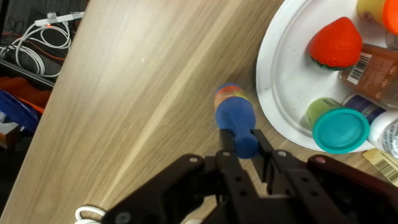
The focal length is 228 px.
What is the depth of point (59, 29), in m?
1.240
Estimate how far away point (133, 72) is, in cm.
26.5
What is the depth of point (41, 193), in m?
0.353
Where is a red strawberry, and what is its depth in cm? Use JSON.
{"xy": [336, 43], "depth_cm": 20.7}
